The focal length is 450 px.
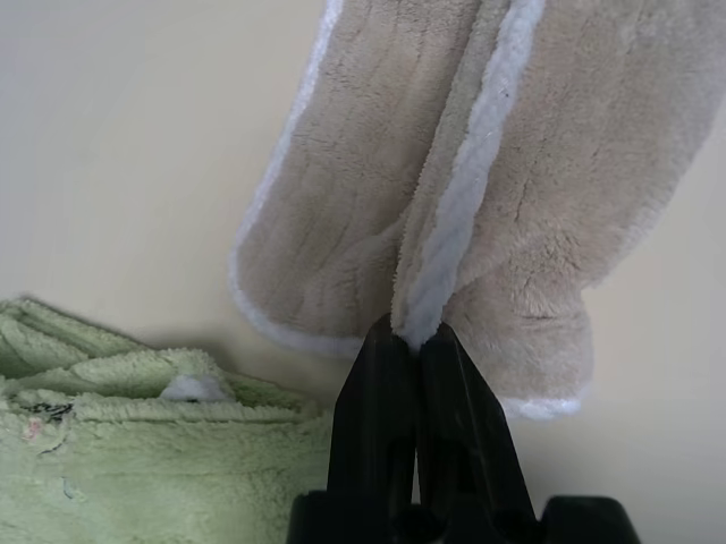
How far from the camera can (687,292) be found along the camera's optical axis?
0.142 metres

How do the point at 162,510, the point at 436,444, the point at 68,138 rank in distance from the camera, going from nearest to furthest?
the point at 436,444 < the point at 162,510 < the point at 68,138

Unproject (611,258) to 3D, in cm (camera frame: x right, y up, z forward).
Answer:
(7.6, 0.5, 13.6)

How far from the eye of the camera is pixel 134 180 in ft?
0.657

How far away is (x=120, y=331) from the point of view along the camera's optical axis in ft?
0.643

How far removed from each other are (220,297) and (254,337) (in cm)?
2.3

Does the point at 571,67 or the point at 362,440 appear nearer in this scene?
the point at 362,440

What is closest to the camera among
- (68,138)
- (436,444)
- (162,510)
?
(436,444)

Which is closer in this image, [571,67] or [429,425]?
[429,425]

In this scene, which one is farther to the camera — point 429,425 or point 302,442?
point 302,442

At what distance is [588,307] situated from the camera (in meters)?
0.137

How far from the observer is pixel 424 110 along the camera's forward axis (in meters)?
0.156

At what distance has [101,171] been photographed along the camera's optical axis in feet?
0.673

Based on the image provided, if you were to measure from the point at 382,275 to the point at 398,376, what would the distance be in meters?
0.069

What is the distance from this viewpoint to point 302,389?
173 millimetres

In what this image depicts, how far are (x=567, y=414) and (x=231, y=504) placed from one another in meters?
0.108

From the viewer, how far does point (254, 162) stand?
184mm

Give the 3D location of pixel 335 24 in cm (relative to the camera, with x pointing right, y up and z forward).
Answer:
(-1.0, 9.9, 17.4)

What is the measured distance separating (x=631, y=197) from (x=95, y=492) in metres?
0.183

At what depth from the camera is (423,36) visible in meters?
0.158

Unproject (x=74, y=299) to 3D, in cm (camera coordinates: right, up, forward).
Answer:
(-13.1, -1.1, 20.4)

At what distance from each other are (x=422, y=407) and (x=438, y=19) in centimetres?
13.6

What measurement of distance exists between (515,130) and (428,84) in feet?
0.126
